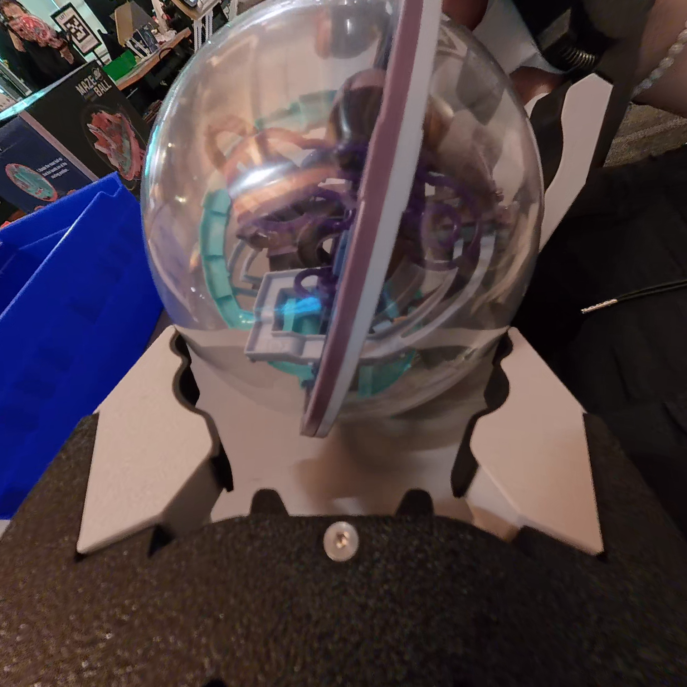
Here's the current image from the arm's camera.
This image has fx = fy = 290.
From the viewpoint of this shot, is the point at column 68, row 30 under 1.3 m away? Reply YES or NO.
NO

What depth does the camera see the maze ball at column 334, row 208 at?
approx. 0.075 m

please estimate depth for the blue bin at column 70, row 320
approx. 0.229 m

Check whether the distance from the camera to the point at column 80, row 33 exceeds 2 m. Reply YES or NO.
YES

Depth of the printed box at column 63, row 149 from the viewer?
approx. 0.367 m

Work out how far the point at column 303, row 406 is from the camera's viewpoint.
approx. 0.097 m

